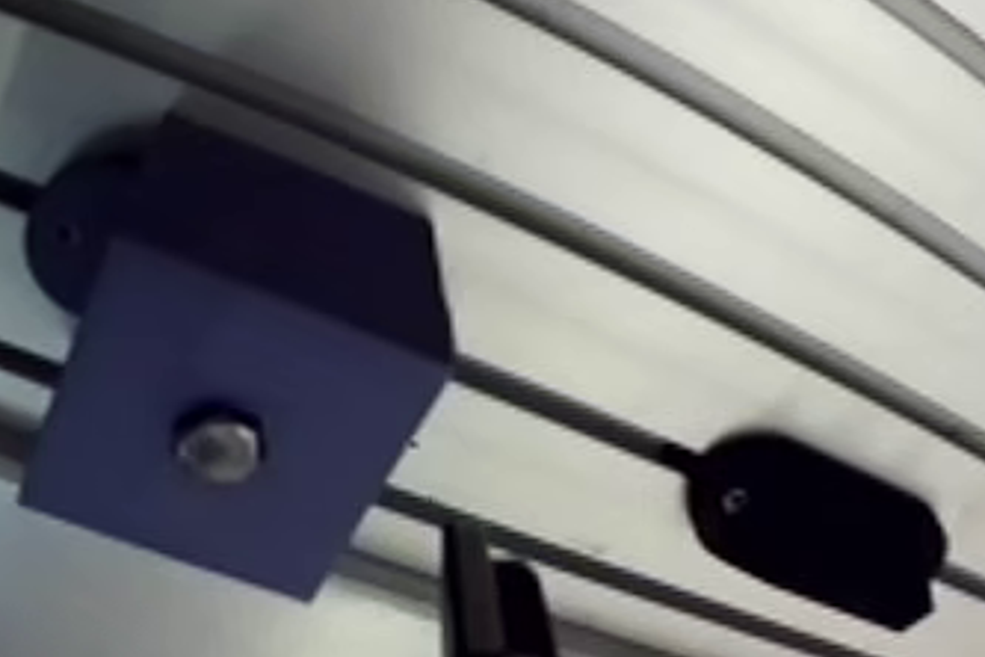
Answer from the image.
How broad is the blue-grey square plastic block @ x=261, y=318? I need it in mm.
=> The blue-grey square plastic block @ x=261, y=318: about 73 mm.
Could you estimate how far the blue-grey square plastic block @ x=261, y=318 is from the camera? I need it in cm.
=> Its depth is about 22.5 cm.
